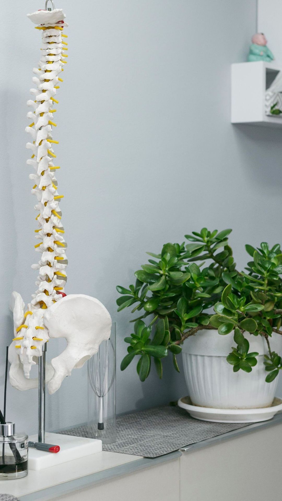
[request] At what distance from the camera does the white bone model base plate at (65, 451) appear? Report lengths in feet.
[reply] 6.3 feet
[request] Can you tell how far the metal support rod at (41, 394) is from the camera? Report lengths in feet.
[reply] 6.4 feet
[request] What's the depth of the clear glass cylinder vase at (102, 391) in this frame? Report lengths in feet.
[reply] 6.9 feet
[request] What distance is the surface at (197, 37) from the camera at? Report lengths in feet.
[reply] 8.6 feet
[request] Depth difference? the surface at (209, 82) vs. the red-capped marker at (44, 447). Report lengths in feet.
[reply] 2.4 feet
